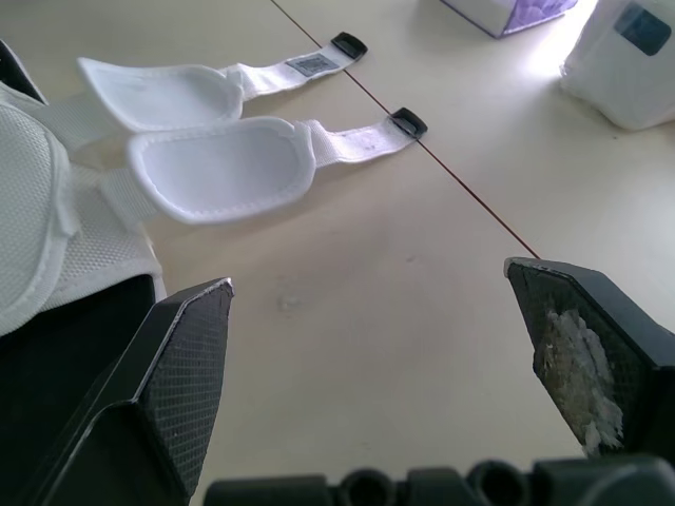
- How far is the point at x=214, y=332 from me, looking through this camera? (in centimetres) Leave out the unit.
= 9.1
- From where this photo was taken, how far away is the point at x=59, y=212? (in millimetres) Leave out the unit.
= 147
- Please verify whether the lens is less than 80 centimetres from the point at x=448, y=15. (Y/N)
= Y
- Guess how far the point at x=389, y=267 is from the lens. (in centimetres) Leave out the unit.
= 20.5
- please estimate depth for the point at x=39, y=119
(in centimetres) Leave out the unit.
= 17.2
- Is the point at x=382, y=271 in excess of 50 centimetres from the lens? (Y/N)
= N
